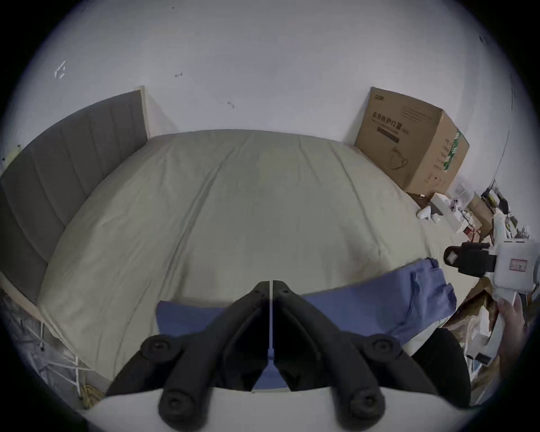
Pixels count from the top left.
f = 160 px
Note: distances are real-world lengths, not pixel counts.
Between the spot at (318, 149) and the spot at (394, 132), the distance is 49.5 cm.
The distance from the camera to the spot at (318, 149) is 78.6 cm.
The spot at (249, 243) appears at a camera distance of 31.6 cm.
